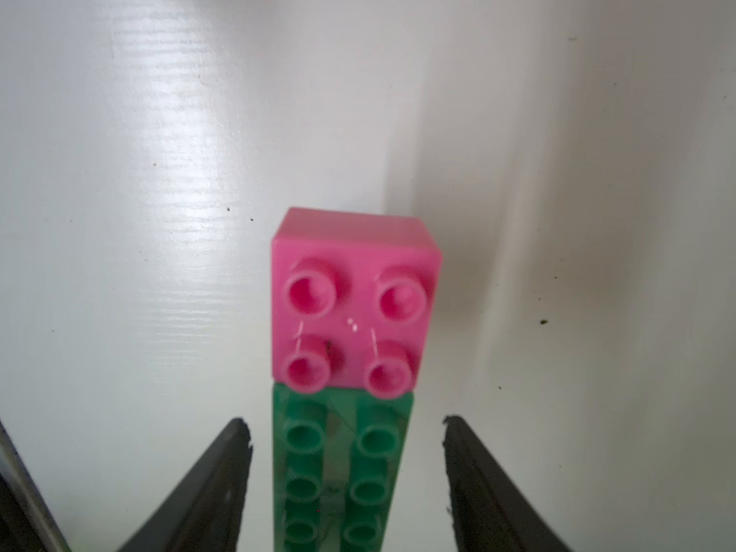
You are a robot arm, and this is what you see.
TCP correction for the pink brick at pixel x=354, y=300:
right: 0.3 cm / up: 4.5 cm
the green brick at pixel x=339, y=472 vert. offset from the tool axis, wrist cam:
down: 0.3 cm
